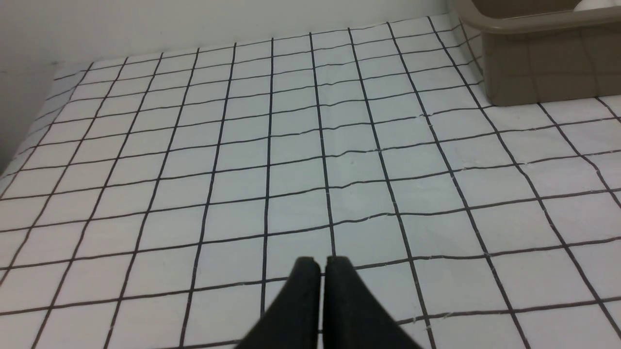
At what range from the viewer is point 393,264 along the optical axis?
0.279 metres

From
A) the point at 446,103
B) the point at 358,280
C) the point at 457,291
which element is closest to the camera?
the point at 358,280

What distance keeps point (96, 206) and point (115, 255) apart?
64 mm

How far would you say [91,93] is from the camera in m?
0.506

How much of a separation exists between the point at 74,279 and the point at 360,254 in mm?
198

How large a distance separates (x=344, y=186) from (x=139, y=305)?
0.539 ft

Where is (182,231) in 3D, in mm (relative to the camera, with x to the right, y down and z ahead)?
(-97, 38, 325)

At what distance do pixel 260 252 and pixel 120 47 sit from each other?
15.77 inches

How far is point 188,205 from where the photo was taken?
346 millimetres

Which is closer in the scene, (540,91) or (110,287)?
(110,287)

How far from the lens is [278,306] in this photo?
0.088m

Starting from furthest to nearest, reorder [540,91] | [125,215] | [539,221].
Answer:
[540,91] → [125,215] → [539,221]

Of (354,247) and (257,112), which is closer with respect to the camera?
(354,247)

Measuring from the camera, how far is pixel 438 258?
278mm

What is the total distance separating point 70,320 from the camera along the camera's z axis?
0.919 feet

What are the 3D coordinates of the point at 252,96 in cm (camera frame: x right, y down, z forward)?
(-6.3, -8.7, 45.6)

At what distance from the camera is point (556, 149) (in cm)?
33.5

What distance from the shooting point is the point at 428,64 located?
0.454 m

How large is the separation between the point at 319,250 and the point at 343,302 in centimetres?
20.6

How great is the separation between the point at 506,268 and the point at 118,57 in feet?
1.707

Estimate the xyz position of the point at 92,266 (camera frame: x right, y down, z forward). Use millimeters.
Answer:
(-156, 61, 312)

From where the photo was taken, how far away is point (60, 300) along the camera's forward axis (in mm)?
293

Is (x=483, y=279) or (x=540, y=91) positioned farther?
(x=540, y=91)
